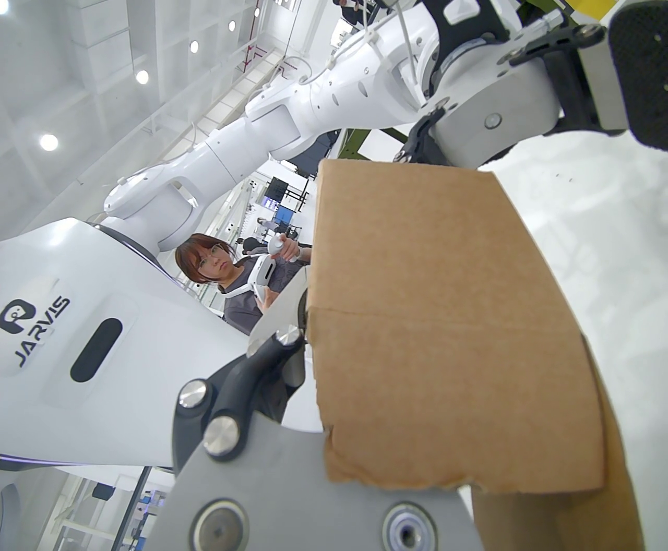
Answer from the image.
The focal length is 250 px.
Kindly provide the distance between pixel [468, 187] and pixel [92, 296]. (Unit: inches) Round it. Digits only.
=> 14
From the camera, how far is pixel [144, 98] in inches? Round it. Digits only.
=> 166
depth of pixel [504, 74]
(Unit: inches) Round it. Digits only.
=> 4
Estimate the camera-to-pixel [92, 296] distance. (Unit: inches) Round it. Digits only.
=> 10
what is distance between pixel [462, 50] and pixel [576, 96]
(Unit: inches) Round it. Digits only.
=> 3
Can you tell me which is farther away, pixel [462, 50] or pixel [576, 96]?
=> pixel [462, 50]
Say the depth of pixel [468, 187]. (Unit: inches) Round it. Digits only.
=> 4
